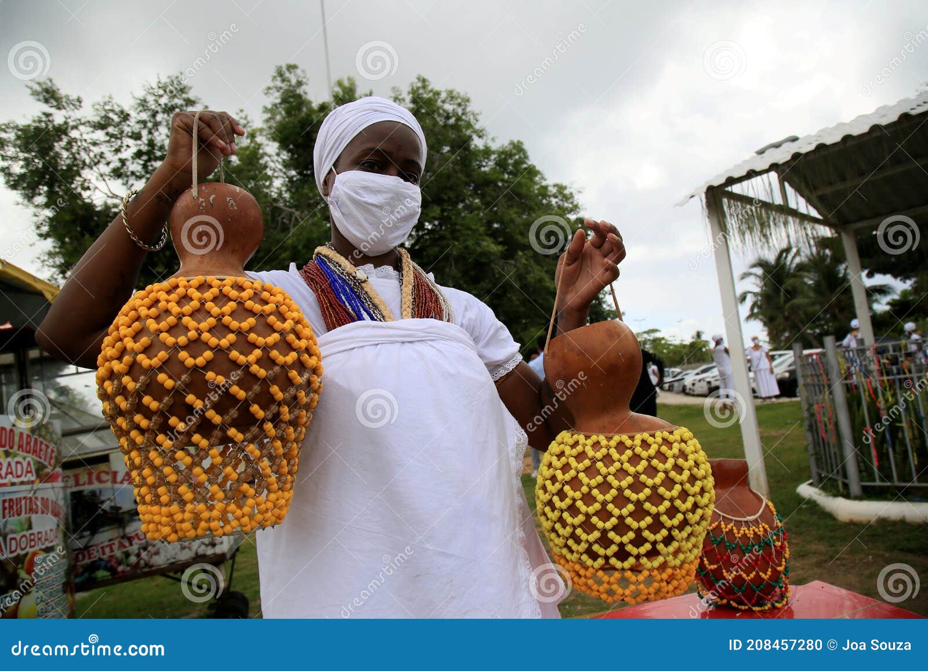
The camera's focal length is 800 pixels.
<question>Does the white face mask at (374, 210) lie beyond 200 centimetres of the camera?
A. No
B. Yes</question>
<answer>A</answer>
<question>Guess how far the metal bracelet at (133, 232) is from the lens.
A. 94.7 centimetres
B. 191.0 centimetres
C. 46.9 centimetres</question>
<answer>A</answer>
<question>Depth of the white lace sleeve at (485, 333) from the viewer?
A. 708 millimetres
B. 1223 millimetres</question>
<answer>B</answer>
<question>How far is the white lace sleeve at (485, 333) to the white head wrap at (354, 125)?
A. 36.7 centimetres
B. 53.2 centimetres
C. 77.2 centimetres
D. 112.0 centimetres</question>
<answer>A</answer>
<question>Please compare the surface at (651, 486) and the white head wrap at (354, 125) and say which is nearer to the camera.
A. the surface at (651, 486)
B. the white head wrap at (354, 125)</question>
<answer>A</answer>
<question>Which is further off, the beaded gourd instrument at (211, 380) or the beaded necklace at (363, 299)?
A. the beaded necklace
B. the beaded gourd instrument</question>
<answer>A</answer>
